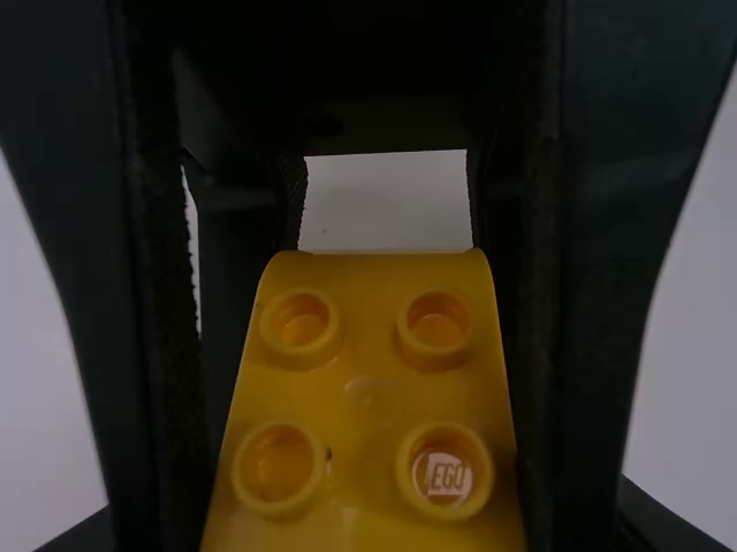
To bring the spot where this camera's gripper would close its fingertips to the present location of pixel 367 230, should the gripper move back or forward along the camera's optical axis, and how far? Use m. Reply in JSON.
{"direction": "forward", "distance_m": 0.047}

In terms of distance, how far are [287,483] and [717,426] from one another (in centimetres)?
10.3

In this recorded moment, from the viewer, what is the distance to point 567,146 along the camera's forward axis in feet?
0.129

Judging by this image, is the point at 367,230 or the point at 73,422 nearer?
the point at 73,422

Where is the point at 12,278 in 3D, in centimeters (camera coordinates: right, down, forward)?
(-11.1, 0.0, 13.5)

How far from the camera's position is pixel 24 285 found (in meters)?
0.133

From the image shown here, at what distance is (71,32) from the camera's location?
4.0 centimetres

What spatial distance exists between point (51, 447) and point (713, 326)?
0.168 meters

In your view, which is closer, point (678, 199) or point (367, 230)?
point (678, 199)

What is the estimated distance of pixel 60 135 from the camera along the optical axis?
0.139ft

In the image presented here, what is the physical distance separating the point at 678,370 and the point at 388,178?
0.331 ft

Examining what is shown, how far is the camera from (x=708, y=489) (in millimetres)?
95

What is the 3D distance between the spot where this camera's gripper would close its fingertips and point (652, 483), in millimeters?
60

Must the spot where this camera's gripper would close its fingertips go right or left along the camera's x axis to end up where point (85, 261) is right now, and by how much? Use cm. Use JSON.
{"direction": "left", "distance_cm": 3.0}

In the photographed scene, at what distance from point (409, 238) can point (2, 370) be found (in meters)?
0.117

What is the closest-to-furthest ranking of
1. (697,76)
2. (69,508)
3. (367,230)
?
(697,76) → (69,508) → (367,230)

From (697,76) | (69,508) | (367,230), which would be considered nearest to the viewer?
(697,76)

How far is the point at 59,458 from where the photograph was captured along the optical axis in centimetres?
10.4

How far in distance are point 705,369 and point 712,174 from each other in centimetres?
7.5

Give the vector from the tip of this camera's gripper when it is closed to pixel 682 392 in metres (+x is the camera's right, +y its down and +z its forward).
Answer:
(0.072, -0.008, 0.012)

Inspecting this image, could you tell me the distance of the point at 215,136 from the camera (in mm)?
76

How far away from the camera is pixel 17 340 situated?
0.402 ft

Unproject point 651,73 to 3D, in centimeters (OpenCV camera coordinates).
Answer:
(2.3, -1.8, 3.8)

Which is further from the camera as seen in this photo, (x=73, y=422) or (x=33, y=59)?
(x=73, y=422)

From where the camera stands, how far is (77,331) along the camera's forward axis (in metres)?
0.046

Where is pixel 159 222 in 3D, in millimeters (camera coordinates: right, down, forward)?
(-23, -6, 48)

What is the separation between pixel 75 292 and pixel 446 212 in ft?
0.377
